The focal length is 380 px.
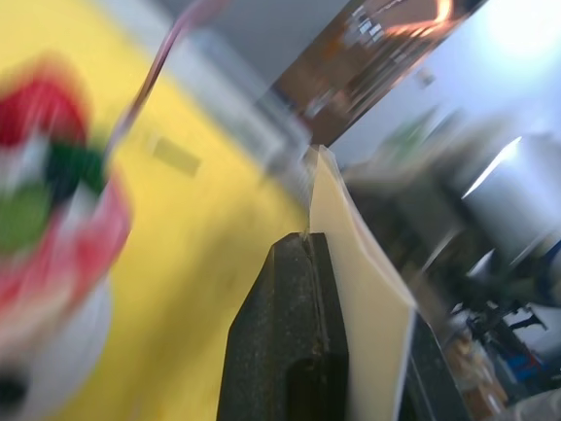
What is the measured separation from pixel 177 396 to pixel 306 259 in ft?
0.51

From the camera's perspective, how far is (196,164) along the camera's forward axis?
361mm

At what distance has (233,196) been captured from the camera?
14.49 inches

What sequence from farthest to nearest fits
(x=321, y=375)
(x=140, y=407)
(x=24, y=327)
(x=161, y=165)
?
(x=161, y=165)
(x=140, y=407)
(x=24, y=327)
(x=321, y=375)

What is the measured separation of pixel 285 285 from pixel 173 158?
29.4cm

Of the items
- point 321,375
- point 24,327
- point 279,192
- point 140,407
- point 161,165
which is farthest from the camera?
point 279,192

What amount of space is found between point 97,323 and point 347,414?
150 millimetres

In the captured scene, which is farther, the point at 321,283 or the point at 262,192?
the point at 262,192

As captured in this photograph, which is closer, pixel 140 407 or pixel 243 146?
pixel 140 407

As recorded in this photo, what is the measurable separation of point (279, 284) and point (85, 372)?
0.436 feet

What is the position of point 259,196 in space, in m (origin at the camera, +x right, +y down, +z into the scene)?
(-0.024, -0.014, 0.411)

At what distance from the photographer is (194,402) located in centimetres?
19.5

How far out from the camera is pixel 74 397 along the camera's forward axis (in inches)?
6.03

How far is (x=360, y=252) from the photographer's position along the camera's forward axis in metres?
0.06

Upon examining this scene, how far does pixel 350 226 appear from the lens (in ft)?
0.22

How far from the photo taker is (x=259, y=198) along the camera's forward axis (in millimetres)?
409

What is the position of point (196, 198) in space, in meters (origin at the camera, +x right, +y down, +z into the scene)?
(-0.071, -0.010, 0.322)

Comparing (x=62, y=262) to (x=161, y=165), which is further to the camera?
(x=161, y=165)

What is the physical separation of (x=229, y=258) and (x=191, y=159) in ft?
0.37

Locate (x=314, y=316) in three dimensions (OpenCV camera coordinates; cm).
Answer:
(0.5, 1.7, 6.1)

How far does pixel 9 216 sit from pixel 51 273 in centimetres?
1.9

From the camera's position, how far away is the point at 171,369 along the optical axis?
198 millimetres

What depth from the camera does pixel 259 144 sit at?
1.732 feet
